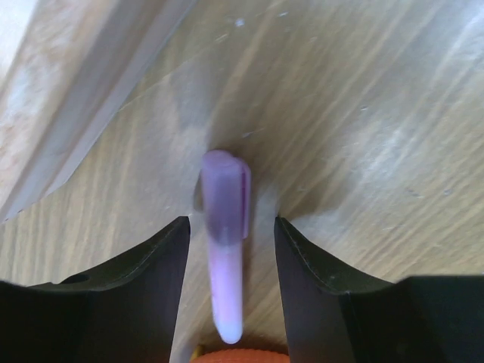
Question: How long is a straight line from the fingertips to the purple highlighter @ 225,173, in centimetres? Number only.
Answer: 3

